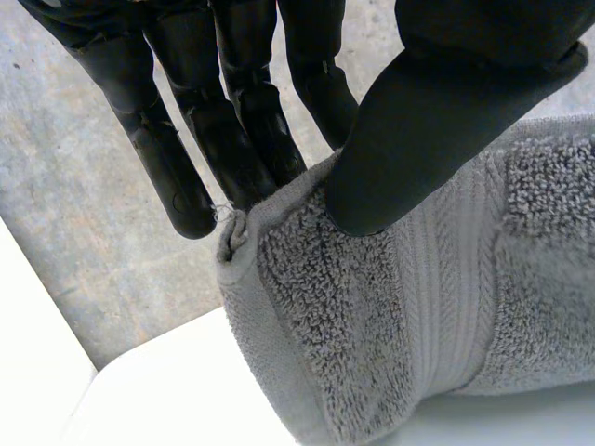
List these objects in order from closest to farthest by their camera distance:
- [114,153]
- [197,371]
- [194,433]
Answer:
[194,433] → [197,371] → [114,153]

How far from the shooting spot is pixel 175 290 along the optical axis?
0.632 m

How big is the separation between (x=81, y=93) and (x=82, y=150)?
0.086 metres

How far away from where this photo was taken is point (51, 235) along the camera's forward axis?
578 mm

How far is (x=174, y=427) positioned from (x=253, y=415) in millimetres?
97

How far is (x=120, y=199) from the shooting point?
0.590 meters

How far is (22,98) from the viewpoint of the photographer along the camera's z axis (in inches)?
21.24

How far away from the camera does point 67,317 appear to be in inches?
23.66

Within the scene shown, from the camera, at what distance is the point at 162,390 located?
459 mm

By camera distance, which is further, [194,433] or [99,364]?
[99,364]

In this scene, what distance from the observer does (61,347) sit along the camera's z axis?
1.813 ft

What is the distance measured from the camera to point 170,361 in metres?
0.524

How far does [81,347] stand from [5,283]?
16.4cm

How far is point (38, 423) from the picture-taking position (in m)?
0.445

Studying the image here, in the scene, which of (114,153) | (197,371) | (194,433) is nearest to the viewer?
(194,433)

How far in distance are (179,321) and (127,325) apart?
86 mm

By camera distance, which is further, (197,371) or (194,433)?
(197,371)

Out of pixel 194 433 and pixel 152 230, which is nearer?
pixel 194 433

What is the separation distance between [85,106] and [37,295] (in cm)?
30.1

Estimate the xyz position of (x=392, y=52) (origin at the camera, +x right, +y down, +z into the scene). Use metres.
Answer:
(0.166, -0.307, 0.640)

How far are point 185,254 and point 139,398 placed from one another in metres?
0.236

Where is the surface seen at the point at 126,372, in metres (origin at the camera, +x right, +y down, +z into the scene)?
(-0.262, 0.223, 0.552)

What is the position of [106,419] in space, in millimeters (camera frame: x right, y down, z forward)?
(-239, 241, 450)
